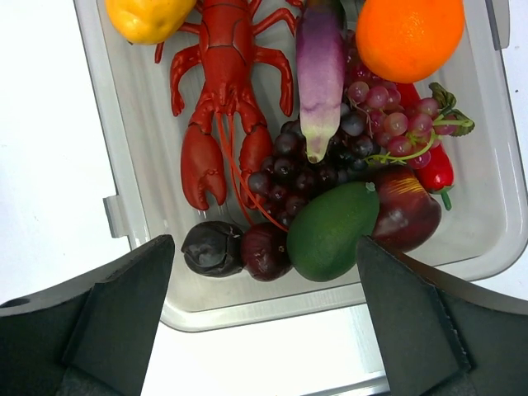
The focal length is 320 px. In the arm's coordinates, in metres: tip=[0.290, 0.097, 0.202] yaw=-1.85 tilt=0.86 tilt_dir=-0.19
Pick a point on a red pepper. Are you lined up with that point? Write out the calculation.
Red pepper: pixel (435, 176)
Spot straight below the gripper: (282, 221)
Gap right in the picture ≈ 0.134 m
Gap up in the picture ≈ 0.037 m
Picture right, in the arm's axes = (cos(yaw), sin(yaw)) = (cos(-1.85), sin(-1.85)) = (-0.276, -0.961)
Picture up, in the arm's axes = (-sin(yaw), cos(yaw)) = (0.961, -0.276)
Move = gap right · picture right + gap up · picture up = 0.134 · (-0.276, -0.961) + 0.037 · (0.961, -0.276) = (-0.001, -0.139) m
Goal = tip + move = (0.290, 0.097) + (-0.001, -0.139) = (0.289, -0.042) m
Distance to move = √((-0.001)² + (-0.139)²) = 0.139 m
Lined up (within 0.02 m)? 0.139 ≥ 0.02, so no
